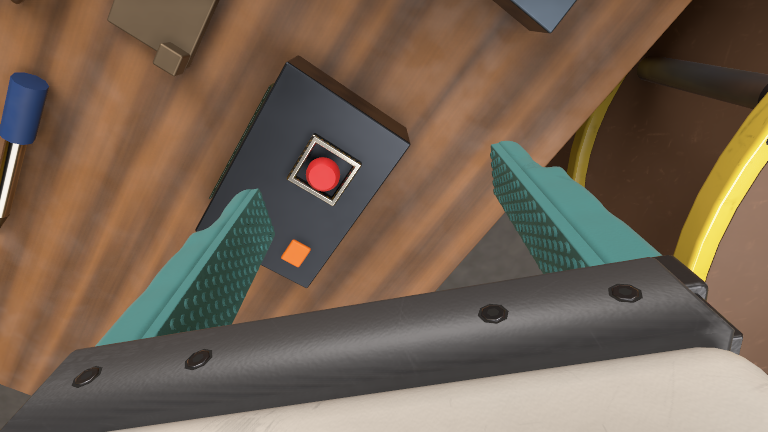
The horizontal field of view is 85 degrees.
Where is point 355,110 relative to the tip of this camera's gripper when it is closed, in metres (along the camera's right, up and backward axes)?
(-0.020, 0.075, -0.157)

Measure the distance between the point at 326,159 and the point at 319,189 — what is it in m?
0.026

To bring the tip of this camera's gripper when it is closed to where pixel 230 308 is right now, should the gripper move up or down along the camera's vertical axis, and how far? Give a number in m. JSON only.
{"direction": "down", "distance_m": 0.041}

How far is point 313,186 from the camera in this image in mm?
350

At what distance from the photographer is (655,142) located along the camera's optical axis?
52.7 centimetres

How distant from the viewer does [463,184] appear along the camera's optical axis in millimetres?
432

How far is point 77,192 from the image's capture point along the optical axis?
1.406ft

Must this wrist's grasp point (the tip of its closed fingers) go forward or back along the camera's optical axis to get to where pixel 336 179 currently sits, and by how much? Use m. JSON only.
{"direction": "forward", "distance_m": 0.163}

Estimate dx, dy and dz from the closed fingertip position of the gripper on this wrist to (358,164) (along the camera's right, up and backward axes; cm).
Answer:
(-1.9, 3.3, -16.9)

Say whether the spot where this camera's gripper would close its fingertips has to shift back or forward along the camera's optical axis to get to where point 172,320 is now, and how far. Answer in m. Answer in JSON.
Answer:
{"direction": "back", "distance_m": 0.078}

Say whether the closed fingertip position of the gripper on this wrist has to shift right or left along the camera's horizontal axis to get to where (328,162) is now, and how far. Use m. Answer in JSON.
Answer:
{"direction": "left", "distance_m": 0.043}

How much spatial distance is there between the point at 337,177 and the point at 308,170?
0.024 meters

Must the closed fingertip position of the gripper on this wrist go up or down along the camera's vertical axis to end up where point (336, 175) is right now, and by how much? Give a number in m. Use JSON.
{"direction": "up", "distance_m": 0.023}

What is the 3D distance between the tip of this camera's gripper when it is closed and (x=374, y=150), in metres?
0.178

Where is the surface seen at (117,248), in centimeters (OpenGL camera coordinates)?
(-29.2, -3.6, -45.8)

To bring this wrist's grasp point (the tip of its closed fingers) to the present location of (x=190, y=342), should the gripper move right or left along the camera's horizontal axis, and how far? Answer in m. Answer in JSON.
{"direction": "left", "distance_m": 0.033}

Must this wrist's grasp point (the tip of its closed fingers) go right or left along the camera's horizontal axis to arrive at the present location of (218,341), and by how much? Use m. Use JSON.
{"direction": "left", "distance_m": 0.027}

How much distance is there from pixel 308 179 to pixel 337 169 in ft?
0.084

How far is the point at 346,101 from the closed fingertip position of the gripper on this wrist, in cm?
17.7

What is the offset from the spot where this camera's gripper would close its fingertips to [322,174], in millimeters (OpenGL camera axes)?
(-48, 23, -160)
